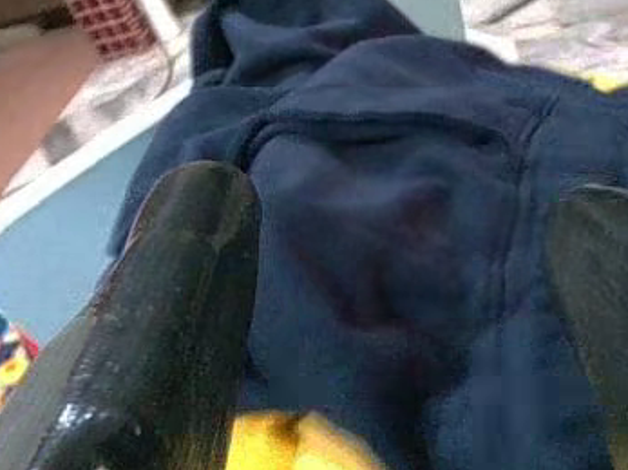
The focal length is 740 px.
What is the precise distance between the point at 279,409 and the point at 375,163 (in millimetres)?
81

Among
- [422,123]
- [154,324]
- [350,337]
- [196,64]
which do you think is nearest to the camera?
[154,324]

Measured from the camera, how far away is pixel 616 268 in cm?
8.1

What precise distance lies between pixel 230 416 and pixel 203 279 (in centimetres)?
2.2

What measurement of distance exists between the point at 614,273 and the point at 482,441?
0.363 ft

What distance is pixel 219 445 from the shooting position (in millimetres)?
81

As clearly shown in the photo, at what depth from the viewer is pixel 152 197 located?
0.088m

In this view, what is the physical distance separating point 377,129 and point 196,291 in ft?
0.569

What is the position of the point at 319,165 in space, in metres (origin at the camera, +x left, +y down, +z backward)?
(-0.002, -0.021, -0.223)

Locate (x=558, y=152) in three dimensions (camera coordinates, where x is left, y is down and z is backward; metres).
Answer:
(-0.080, -0.027, -0.233)

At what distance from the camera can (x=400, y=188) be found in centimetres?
21.8

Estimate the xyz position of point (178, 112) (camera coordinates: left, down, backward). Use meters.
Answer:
(0.060, -0.055, -0.326)

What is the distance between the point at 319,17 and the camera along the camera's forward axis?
0.377 metres

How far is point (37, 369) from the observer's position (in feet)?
0.212

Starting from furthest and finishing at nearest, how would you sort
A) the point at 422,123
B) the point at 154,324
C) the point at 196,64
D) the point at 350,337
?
the point at 196,64 → the point at 422,123 → the point at 350,337 → the point at 154,324

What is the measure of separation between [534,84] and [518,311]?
0.130m

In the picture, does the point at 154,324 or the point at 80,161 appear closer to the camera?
the point at 154,324

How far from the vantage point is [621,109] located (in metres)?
0.262

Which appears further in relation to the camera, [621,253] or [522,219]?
[522,219]

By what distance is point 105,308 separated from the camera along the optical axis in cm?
6.8

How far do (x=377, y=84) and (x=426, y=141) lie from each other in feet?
0.168

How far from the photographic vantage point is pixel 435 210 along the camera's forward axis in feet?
0.709
